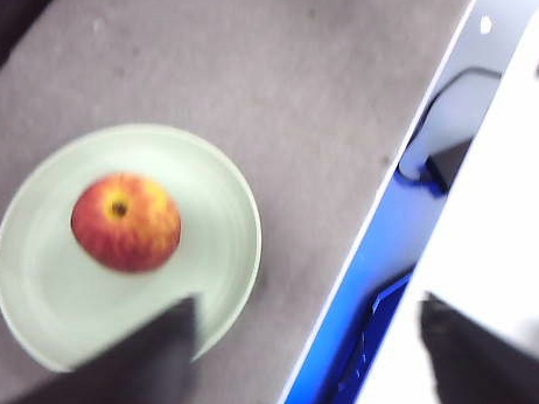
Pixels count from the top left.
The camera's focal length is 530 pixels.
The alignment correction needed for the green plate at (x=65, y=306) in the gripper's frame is 18.6 cm to the left and 14.5 cm down.
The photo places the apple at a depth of 37.1 cm.
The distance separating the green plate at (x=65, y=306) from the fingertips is 33.4 cm.
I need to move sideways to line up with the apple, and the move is 12.8 cm to the left.
